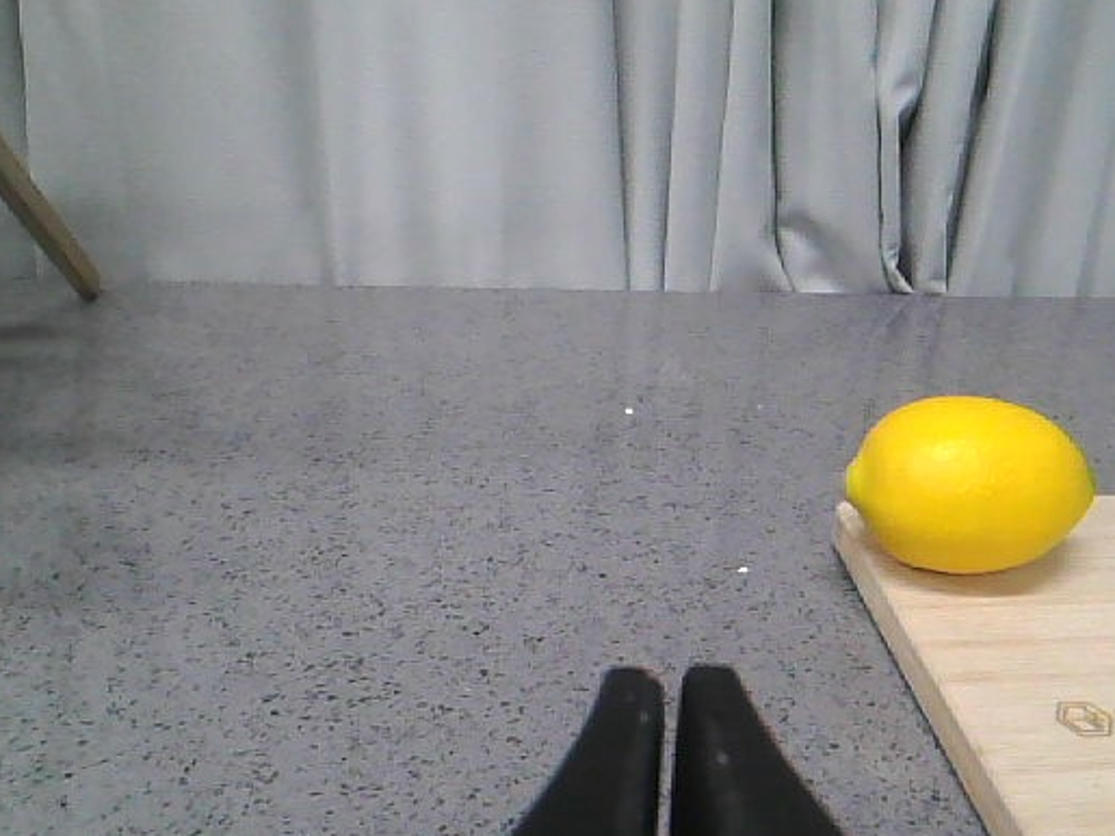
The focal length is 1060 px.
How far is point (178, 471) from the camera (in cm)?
47.0
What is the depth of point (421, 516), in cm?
44.6
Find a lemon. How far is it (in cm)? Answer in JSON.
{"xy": [966, 484], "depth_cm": 36.2}
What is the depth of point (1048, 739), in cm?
31.6
